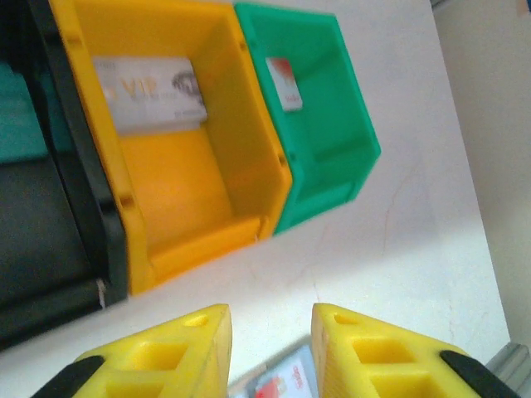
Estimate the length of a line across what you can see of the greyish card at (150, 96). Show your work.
Real size: about 6.1 cm
Opposite edges: (148, 57), (152, 134)
Apparent size = sqrt((152 - 148)^2 + (134 - 57)^2) = 77 px
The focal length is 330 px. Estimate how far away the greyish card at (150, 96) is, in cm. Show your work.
Distance = focal length * real size / apparent size = 330 * 6.1 / 77 = 26.1 cm
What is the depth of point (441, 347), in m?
0.065
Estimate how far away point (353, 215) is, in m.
0.390
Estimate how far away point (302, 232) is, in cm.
33.9
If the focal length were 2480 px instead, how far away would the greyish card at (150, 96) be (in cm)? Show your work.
Distance = focal length * real size / apparent size = 2480 * 6.1 / 77 = 196.5 cm
